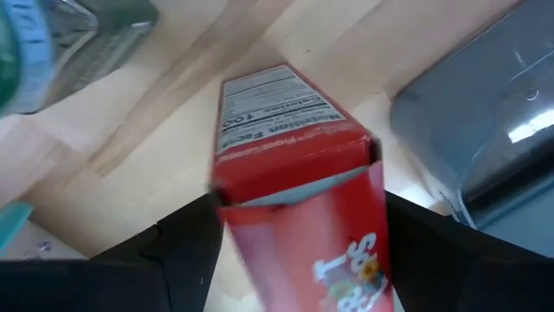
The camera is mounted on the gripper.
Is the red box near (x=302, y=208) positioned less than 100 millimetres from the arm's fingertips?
yes
